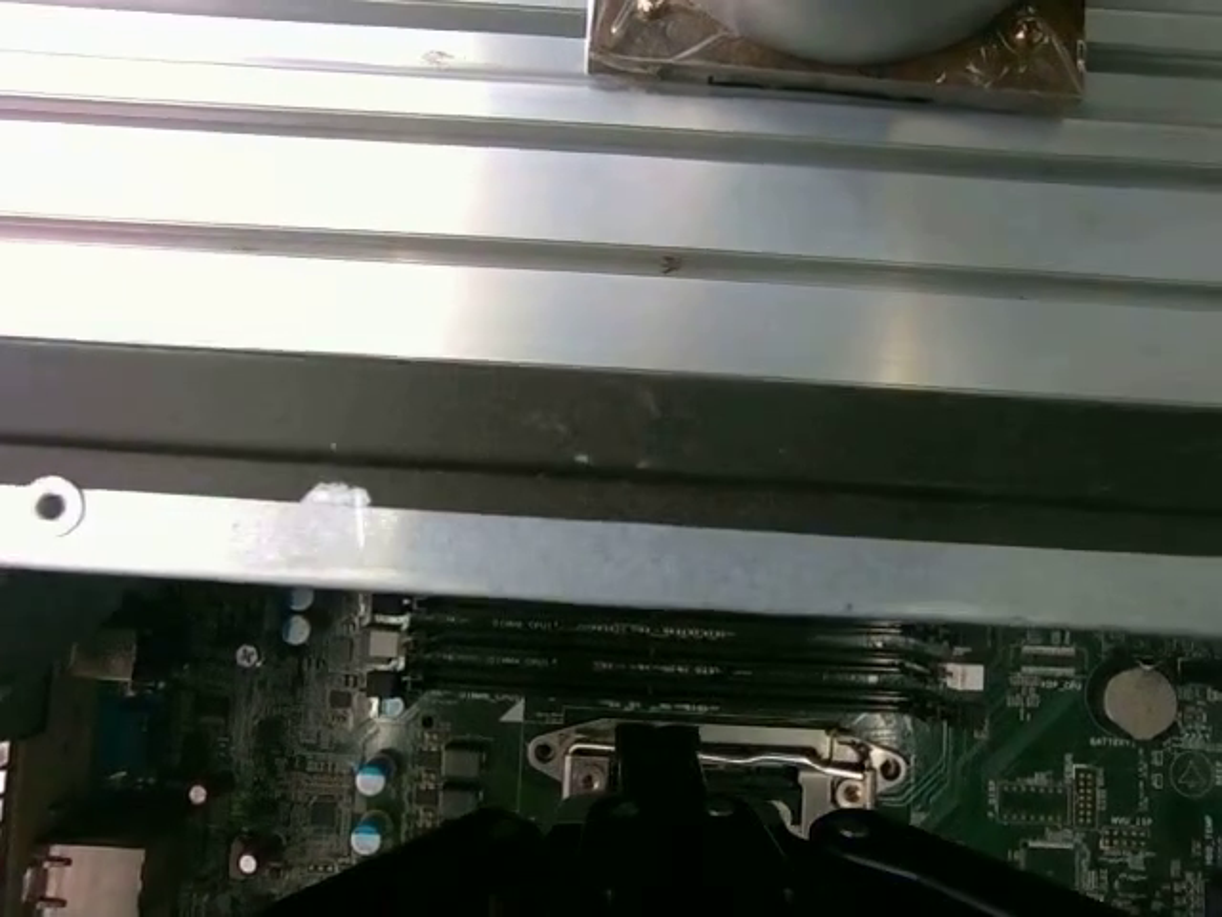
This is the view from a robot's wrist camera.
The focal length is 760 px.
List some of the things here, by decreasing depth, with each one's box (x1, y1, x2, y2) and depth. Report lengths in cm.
brown box with plastic wrap: [588, 0, 1086, 113], 23.9 cm
black RAM slot: [412, 632, 939, 682], 20.6 cm
black RAM slot: [407, 655, 959, 716], 20.5 cm
black RAM slot: [411, 600, 938, 642], 20.4 cm
green motherboard: [94, 586, 1222, 917], 20.4 cm

